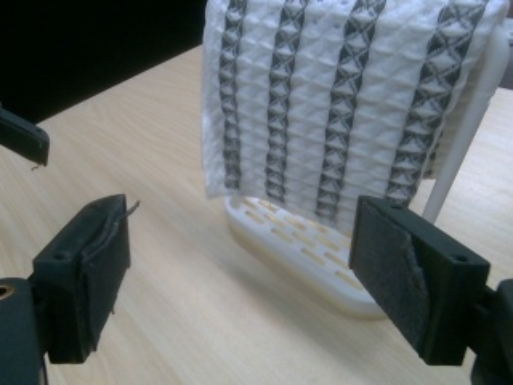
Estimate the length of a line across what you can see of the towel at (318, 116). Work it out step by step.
Physical size ≈ 13.5 cm
Edge pixels: (202, 116), (448, 116)
Size in the image = 448 − 202 = 246 px
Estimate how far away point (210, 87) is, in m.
0.22
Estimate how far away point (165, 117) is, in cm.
48.0
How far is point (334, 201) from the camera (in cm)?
21.0
